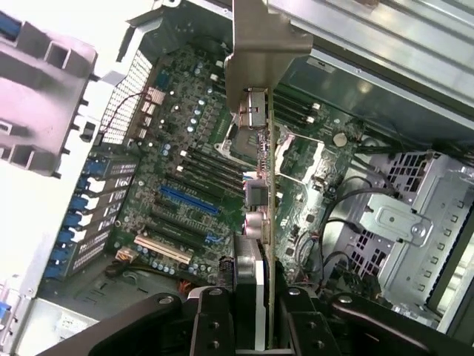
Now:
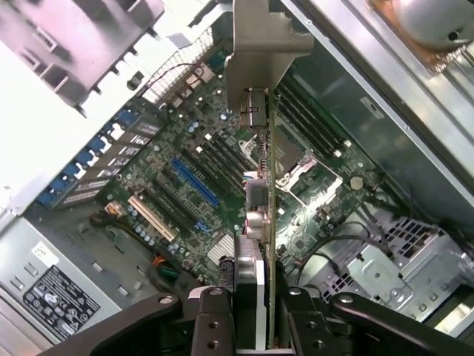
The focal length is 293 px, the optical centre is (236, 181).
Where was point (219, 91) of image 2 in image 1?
[177, 107]
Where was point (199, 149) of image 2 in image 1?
[180, 168]
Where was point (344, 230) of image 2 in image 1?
[347, 188]
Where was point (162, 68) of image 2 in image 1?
[110, 109]
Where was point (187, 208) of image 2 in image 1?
[191, 227]
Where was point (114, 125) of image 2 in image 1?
[89, 179]
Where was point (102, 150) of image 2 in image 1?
[87, 206]
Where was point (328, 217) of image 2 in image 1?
[326, 182]
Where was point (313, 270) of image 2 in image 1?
[333, 237]
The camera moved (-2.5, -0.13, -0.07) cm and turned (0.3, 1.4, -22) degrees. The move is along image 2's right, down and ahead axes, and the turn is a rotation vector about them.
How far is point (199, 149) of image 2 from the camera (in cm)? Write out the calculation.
Same point in image 1: (180, 168)
Lens distortion: small
Corrected for the turn = (180, 168) rotated by (-0.3, -1.4, 22) degrees = (181, 148)
Parallax in x = 181 - 199 = -18 px
Pixels from centre = 181 - 236 = -55 px
Depth = (focal length × move right - pixels from centre × move ahead) / parallax = (293 × (-2.5) - (-55) × (-0.07)) / (-18) = (-732.5 - 3.85) / (-18) = -736.35 / (-18) = 40.9 cm
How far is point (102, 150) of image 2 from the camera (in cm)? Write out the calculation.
Same point in image 1: (87, 206)
Lens distortion: small
Corrected for the turn = (87, 206) rotated by (-0.3, -1.4, 22) degrees = (79, 148)
Parallax in x = 79 - 102 = -23 px
Pixels from centre = 79 - 236 = -157 px
Depth = (focal length × move right - pixels from centre × move ahead) / parallax = (293 × (-2.5) - (-157) × (-0.07)) / (-23) = (-732.5 - 10.99) / (-23) = -743.49 / (-23) = 32.3 cm
